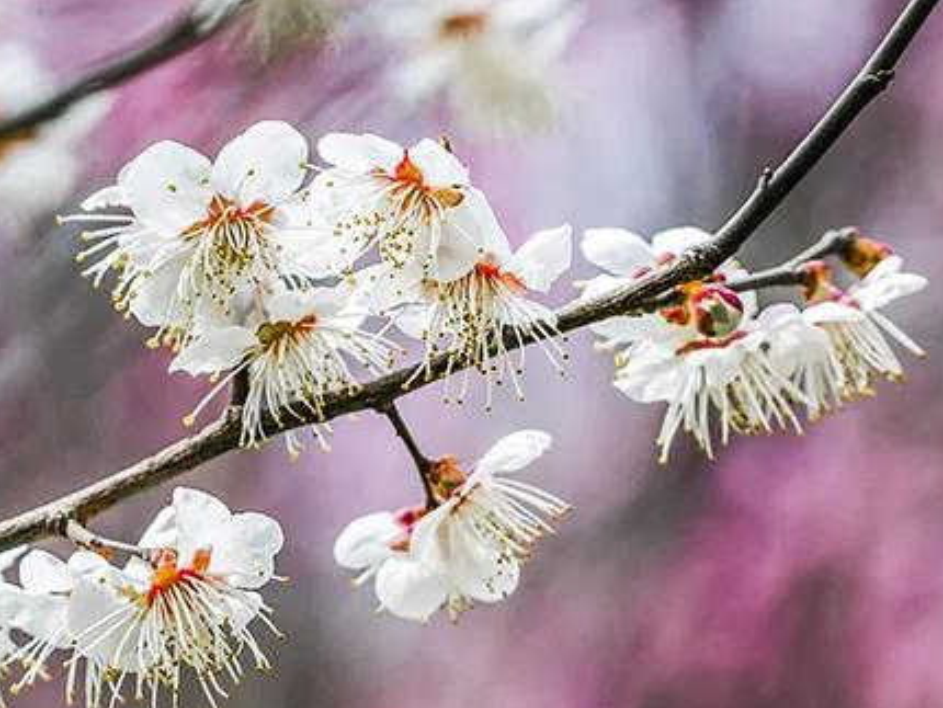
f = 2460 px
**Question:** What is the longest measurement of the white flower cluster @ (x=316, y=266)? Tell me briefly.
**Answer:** About 5.0 cm.

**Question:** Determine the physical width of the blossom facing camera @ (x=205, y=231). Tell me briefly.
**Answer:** Looks like 2.5 cm.

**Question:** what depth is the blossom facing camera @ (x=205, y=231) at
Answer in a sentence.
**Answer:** The blossom facing camera @ (x=205, y=231) sits about 26.4 cm away.

